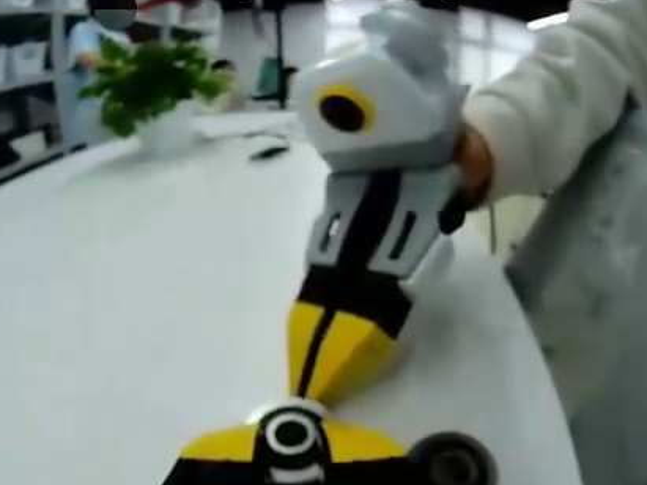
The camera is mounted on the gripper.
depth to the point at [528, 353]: 18.2 centimeters
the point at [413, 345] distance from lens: 19.1 centimeters
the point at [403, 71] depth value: 13.3 centimeters
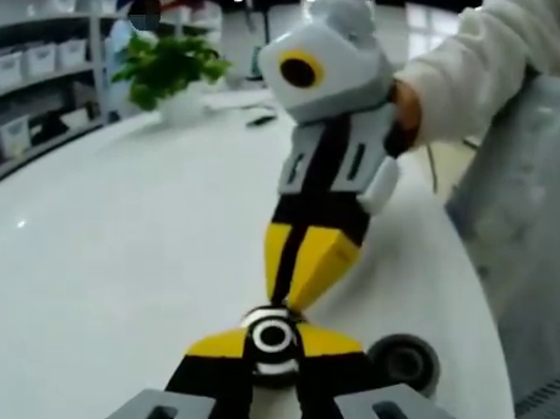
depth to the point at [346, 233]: 12.8 centimeters
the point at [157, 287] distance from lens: 17.4 centimeters
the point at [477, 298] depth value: 14.5 centimeters
